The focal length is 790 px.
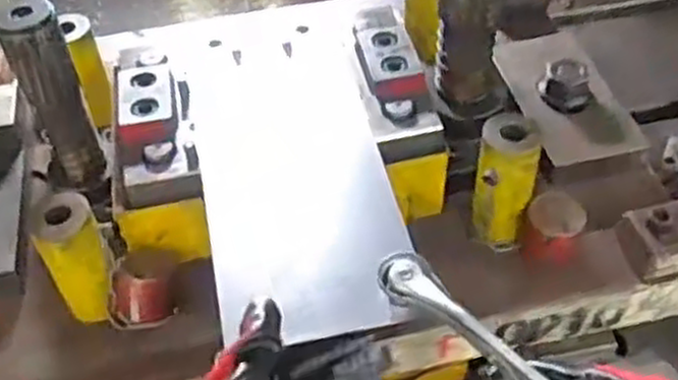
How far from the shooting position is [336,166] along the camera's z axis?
534mm

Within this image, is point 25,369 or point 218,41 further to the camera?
point 218,41

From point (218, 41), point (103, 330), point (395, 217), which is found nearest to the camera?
point (395, 217)

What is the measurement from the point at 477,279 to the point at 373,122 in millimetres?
144

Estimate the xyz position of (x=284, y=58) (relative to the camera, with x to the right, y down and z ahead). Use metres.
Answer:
(-0.042, -0.102, 0.609)

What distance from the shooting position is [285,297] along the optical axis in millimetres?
467

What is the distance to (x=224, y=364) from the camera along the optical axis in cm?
41.2

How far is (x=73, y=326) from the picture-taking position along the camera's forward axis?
54.6cm

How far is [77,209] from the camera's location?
1.650 ft

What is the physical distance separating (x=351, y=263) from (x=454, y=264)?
0.14 meters

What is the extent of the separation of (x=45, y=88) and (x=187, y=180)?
114 mm

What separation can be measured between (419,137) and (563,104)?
16.1 cm

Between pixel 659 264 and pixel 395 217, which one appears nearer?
pixel 395 217

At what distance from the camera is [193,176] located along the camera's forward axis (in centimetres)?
53.4

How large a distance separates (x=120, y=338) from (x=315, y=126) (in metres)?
0.20

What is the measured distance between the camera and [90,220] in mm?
507

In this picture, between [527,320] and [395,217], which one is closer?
[395,217]

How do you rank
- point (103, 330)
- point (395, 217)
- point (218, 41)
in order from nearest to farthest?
1. point (395, 217)
2. point (103, 330)
3. point (218, 41)

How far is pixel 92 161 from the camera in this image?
1.946 feet

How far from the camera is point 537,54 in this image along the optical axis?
2.312ft

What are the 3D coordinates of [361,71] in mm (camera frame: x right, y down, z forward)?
(17, -88, 588)

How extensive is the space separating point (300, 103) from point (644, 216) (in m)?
0.25

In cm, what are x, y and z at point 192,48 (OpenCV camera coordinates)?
(-11.5, -11.2, 62.1)
